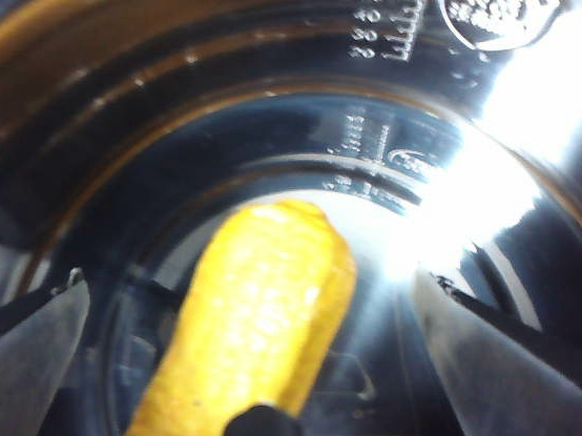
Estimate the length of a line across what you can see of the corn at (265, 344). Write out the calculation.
Real size: about 3.9 cm
Opposite edges: (181, 309), (320, 368)
Size in pixels = sqrt((320 - 181)^2 + (368 - 309)^2) = 151 px
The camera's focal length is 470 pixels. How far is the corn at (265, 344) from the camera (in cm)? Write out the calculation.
Depth = focal length * real size / size in pixels = 470 * 3.9 / 151 = 12.1 cm
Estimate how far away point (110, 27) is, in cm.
12.1
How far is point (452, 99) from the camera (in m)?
0.141
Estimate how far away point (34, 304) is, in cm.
10.6
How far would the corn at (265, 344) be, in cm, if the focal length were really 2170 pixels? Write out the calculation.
Depth = focal length * real size / size in pixels = 2170 * 3.9 / 151 = 56.0 cm
